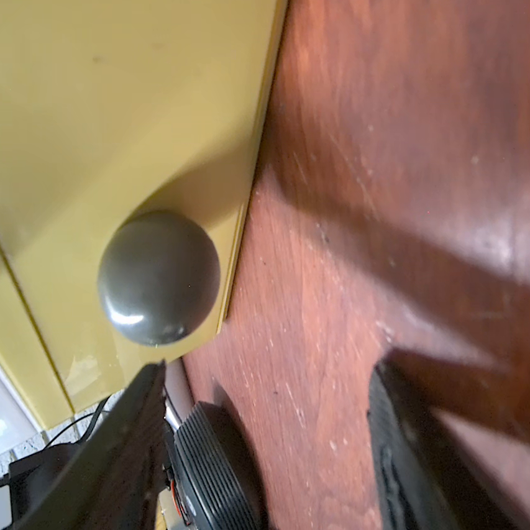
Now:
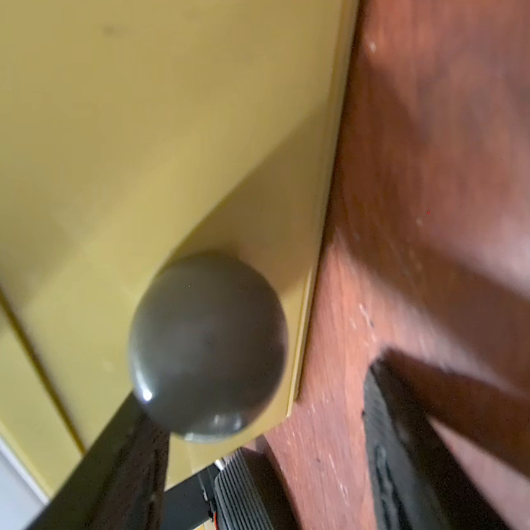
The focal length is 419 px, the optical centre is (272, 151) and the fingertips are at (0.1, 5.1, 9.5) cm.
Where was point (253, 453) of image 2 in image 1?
[212, 406]
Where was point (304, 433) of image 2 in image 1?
[261, 368]
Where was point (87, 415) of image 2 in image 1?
[57, 335]
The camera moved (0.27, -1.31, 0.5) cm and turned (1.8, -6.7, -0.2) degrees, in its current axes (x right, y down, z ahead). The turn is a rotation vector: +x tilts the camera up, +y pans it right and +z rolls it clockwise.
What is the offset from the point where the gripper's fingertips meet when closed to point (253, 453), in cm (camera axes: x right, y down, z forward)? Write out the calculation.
Match in image 1: (212, 406)
Lens distortion: small
Without the rotation = (212, 406) rotated by (-1.8, 6.7, 0.2) degrees = (260, 422)
Shift in y = 422 - 453 = -31 px
Pixels from centre = 422 - 151 = 271 px
Depth = (focal length × move down - pixels from centre × move ahead) / shift = (419 × (-1.31) - 271 × 0.5) / (-31) = (-548.89 - 135.5) / (-31) = -684.39 / (-31) = 22.1 cm
Right of the camera ≈ -1.0 cm
Down from the camera ≈ 14.9 cm
From the fingertips = (right, down, depth) - fingertips = (-1.0, 14.9, 22.1) - (0.1, 5.1, 9.5) = (-1.1, 9.8, 12.6) cm
Between the fingers? no
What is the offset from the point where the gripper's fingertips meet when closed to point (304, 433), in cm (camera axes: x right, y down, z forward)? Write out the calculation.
Match in image 1: (261, 368)
Lens distortion: small
Without the rotation = (261, 368) rotated by (-1.8, 6.7, 0.2) degrees = (310, 386)
Shift in y = 386 - 433 = -47 px
Pixels from centre = 386 - 151 = 235 px
Depth = (focal length × move down - pixels from centre × move ahead) / shift = (419 × (-1.31) - 235 × 0.5) / (-47) = (-548.89 - 117.5) / (-47) = -666.39 / (-47) = 14.2 cm
Right of the camera ≈ 1.1 cm
Down from the camera ≈ 8.9 cm
From the fingertips = (right, down, depth) - fingertips = (1.1, 8.9, 14.2) - (0.1, 5.1, 9.5) = (1.0, 3.8, 4.7) cm
Between the fingers? no
